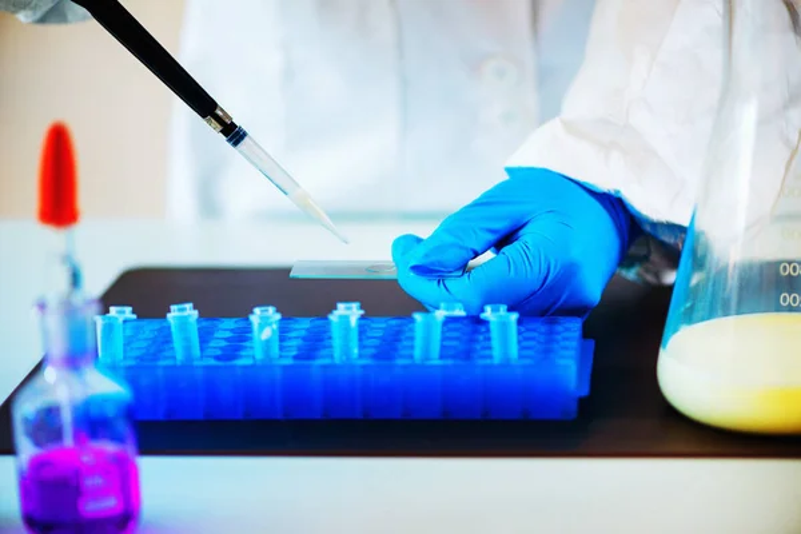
Where along the depth axis is point (685, 50), counting from the camera? Answer in inches. Return JSON. Answer: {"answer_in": 32.4}
How far is it from the plastic test tube at (184, 333) over to the blue nitrile glove at (526, 246)? Answer in inches. Return JSON. Answer: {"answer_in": 7.1}
What is the distance between the camera and the clear plastic pipette tip at (281, 179)? Answer in inches. Return JSON. Answer: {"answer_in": 31.9}
So how far away from us is the blue nitrile glove in this picture? Answer in inches. Return JSON. Answer: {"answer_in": 29.2}
Would point (182, 446) be farther from the viewpoint than point (477, 131)? Return JSON. Answer: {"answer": false}
what depth is the plastic test tube at (184, 333) at
Answer in inches. Return JSON. Answer: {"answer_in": 25.8}
Guess how far the blue test tube rack is from the lens. Answer in inches. Return JSON. Answer: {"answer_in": 25.0}
